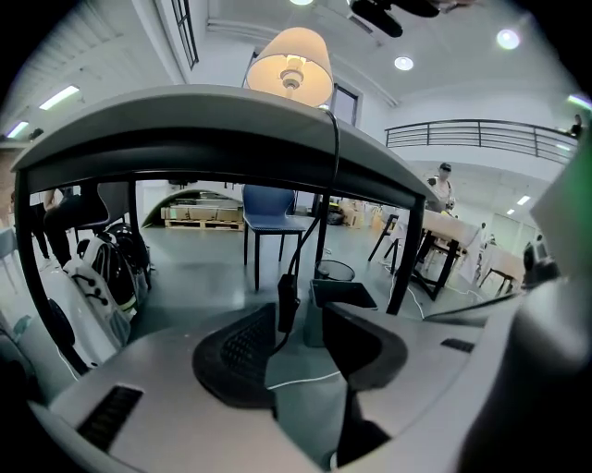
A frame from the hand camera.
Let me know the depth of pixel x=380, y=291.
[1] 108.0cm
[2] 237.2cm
1

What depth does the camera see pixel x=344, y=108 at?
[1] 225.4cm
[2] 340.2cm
2

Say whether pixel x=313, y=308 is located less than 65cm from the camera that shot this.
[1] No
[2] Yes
2

